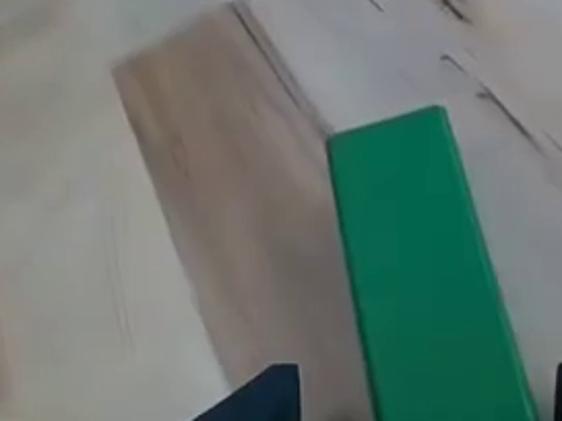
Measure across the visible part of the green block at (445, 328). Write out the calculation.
Actual size ≈ 2.3 cm
Edges: (363, 349), (504, 314)
Size in the image = √((504 − 363)² + (349 − 314)²) = 145 px
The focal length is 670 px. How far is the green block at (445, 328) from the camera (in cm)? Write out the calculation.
Depth = focal length × actual size / size in the image = 670 × 2.3 / 145 = 10.6 cm
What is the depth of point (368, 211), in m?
0.12
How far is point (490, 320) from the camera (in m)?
0.11
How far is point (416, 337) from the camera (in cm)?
11.0
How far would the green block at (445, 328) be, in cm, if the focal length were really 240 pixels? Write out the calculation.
Depth = focal length × actual size / size in the image = 240 × 2.3 / 145 = 3.8 cm
